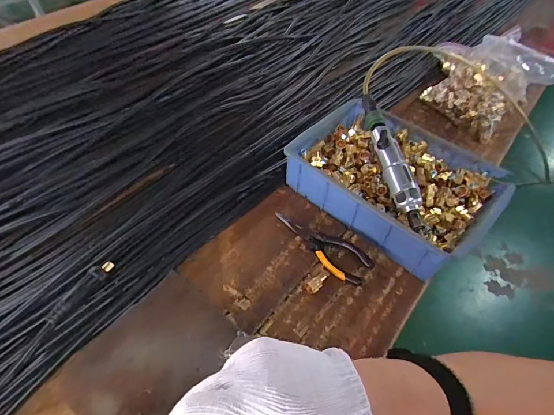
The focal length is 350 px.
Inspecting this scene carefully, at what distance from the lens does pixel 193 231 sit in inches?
20.80

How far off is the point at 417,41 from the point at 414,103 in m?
0.26

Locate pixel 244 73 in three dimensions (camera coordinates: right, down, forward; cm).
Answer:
(-7.4, -30.3, 79.1)

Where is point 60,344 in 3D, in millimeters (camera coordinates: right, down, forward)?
(-257, 162, 414)

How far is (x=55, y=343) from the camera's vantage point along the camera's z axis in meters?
0.41

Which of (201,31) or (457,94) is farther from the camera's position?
(201,31)

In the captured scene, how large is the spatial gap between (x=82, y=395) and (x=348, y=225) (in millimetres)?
403

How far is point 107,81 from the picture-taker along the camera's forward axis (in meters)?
0.77

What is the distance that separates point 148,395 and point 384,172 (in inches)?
16.62

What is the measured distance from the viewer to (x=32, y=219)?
53.7 centimetres

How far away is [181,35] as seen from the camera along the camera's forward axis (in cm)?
87.9

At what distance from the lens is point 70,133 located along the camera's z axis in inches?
25.83

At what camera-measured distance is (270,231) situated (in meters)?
0.54

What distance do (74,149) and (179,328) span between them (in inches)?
15.99

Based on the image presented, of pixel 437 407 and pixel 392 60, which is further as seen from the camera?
pixel 392 60

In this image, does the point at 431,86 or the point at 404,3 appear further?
the point at 404,3

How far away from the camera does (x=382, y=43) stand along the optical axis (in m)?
0.89

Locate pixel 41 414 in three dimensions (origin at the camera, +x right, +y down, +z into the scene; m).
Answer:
(-0.256, 0.224, 0.379)

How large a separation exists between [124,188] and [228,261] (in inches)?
8.84

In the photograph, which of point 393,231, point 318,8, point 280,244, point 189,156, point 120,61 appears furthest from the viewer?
point 318,8

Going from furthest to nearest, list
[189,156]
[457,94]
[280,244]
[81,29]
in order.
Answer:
[81,29] → [457,94] → [189,156] → [280,244]

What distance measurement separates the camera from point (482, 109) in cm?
66.6

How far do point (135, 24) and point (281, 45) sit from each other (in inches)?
15.31
